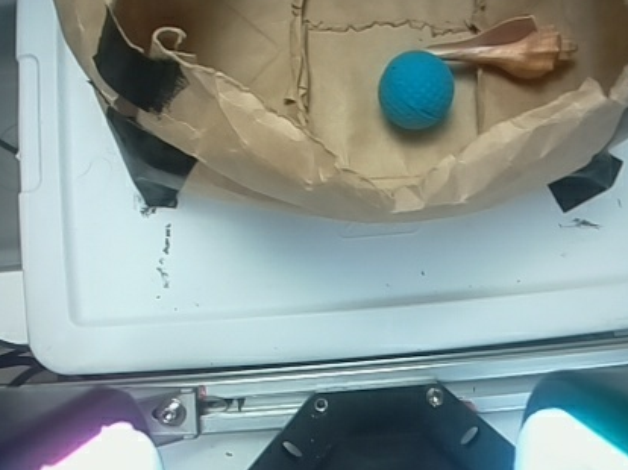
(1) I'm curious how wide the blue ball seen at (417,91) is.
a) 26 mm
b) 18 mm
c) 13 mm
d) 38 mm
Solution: d) 38 mm
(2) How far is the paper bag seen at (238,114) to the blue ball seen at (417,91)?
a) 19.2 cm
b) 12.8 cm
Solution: b) 12.8 cm
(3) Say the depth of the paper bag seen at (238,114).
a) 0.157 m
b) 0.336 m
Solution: a) 0.157 m
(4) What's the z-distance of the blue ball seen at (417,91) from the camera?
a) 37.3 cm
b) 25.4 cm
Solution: b) 25.4 cm
